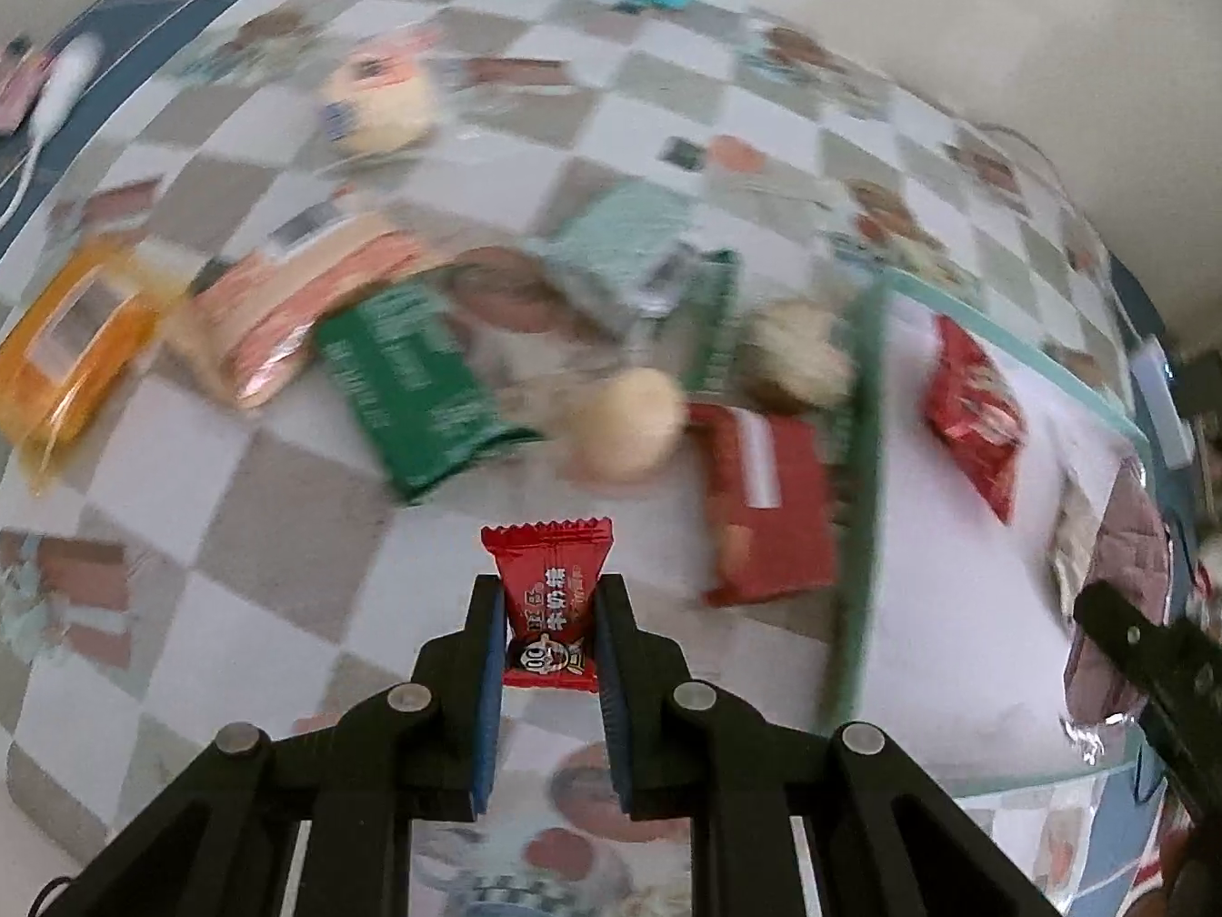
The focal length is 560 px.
Would a gripper entering from the right border of the photo reach the green packet near x=409, y=388 sooner than one entering from the left border? no
If the lens is focused on the small red candy near x=550, y=598, should I tell the photographer to turn the focus farther or nearer to sharpen the green packet near x=409, y=388? farther
Taking image rows numbered from the top, is the row of the small red candy near x=550, y=598 minus the row of the green packet near x=409, y=388 negative or positive? positive
